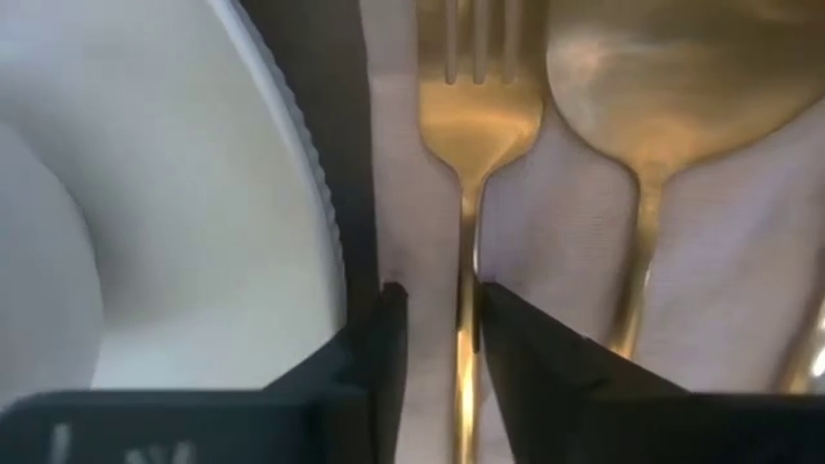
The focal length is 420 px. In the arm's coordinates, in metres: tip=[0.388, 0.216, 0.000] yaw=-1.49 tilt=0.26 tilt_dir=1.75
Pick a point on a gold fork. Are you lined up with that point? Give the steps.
Gold fork: pixel (471, 116)
Where the gripper would land: (452, 303)
Gap right in the image: about 0.003 m
Gap up in the image: about 0.047 m
Image right, in the arm's axes = (cos(yaw), sin(yaw)) = (cos(-1.49), sin(-1.49)) = (0.081, -0.997)
Image up, in the arm's axes = (-sin(yaw), cos(yaw)) = (0.997, 0.081)
Move = gap right * image right + gap up * image up = 0.003 * (0.081, -0.997) + 0.047 * (0.997, 0.081) = (0.047, 0.001) m
New position = tip + move = (0.388, 0.216) + (0.047, 0.001) = (0.435, 0.217) m
Length of the move = sqrt(0.047^2 + 0.001^2) = 0.047 m
Lined up (within 0.02 m)? 0.047 >= 0.02, so no
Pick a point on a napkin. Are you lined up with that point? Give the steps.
Napkin: pixel (566, 258)
Where the gripper would land: (452, 303)
Gap right in the image: about 0.026 m
Gap up in the image: about 0.017 m
Image right, in the arm's axes = (cos(yaw), sin(yaw)) = (cos(-1.49), sin(-1.49)) = (0.081, -0.997)
Image up, in the arm's axes = (-sin(yaw), cos(yaw)) = (0.997, 0.081)
Move = gap right * image right + gap up * image up = 0.026 * (0.081, -0.997) + 0.017 * (0.997, 0.081) = (0.019, -0.025) m
New position = tip + move = (0.388, 0.216) + (0.019, -0.025) = (0.407, 0.191) m
Length of the move = sqrt(0.019^2 + (-0.025)^2) = 0.031 m
Lined up (within 0.02 m)? 0.031 >= 0.02, so no
